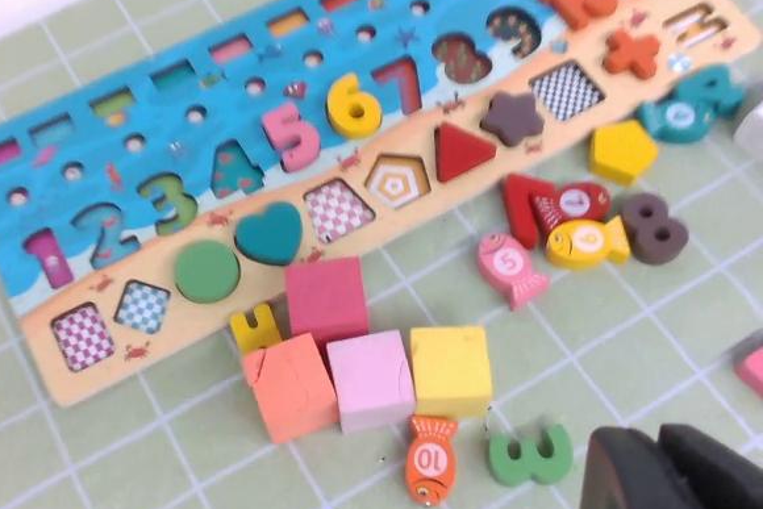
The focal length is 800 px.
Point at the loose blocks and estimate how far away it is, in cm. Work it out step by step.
Location: (450, 371)
Edge pixels: (451, 326), (451, 417)
Apparent size = 417 - 326 = 91 px
Actual size: about 4.4 cm
Distance = focal length * actual size / apparent size = 800 * 4.4 / 91 = 38.7 cm
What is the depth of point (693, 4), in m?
0.53
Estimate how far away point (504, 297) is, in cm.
43.3
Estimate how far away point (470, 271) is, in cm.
44.2
